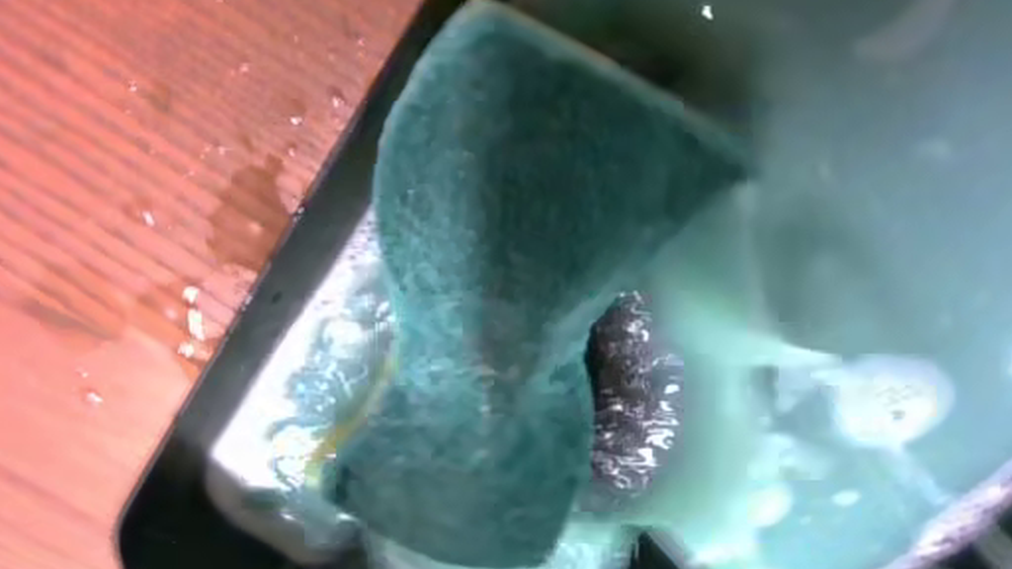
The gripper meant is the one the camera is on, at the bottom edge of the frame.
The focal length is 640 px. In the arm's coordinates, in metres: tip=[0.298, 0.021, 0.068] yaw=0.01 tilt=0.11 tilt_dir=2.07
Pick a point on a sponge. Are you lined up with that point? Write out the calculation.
Sponge: at (548, 164)
Where the gripper would land: (505, 417)
Error right in the image ≈ 0.008 m
Error up in the image ≈ 0.053 m
Image right, in the arm's axes = (cos(yaw), sin(yaw)) = (cos(0.01), sin(0.01)) = (1.000, 0.010)
Image up, in the arm's axes = (-sin(yaw), cos(yaw)) = (-0.010, 1.000)
Move = error right · image right + error up · image up = 0.008 · (1.000, 0.010) + 0.053 · (-0.010, 1.000) = (0.007, 0.053) m
New position = tip + move = (0.298, 0.021) + (0.007, 0.053) = (0.305, 0.074) m
Length of the move = √(0.007² + 0.053²) = 0.053 m
Lined up (within 0.02 m)? 0.053 ≥ 0.02, so no
